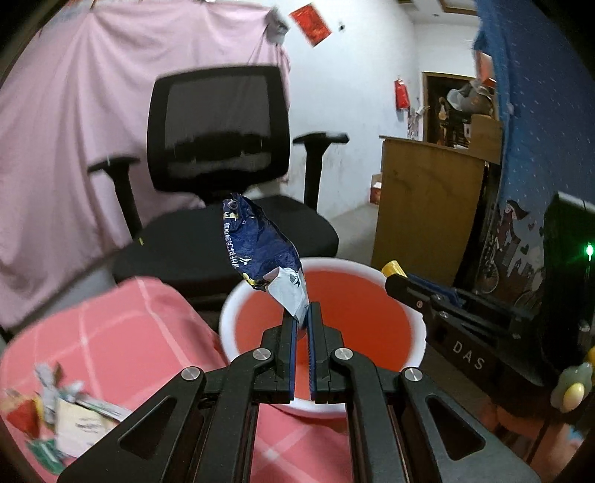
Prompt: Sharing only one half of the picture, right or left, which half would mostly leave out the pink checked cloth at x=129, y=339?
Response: Right.

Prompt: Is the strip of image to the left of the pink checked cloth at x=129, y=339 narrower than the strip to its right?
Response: Yes.

